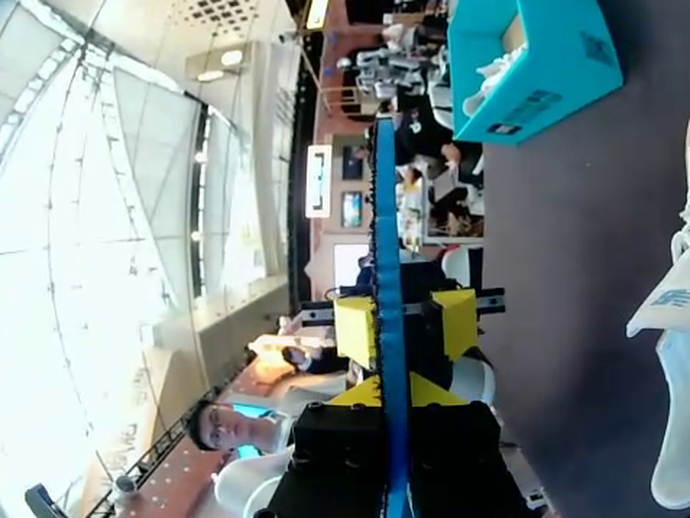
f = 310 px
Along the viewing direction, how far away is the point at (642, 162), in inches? The camera is 7.8 in from the point at (642, 162).
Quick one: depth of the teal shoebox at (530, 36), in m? Looks like 0.209 m.
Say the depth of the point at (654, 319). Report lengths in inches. Its depth is about 3.0 in.
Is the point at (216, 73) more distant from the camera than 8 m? No.
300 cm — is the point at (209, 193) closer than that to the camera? No.
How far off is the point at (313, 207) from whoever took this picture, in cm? Depth: 701.4 cm.
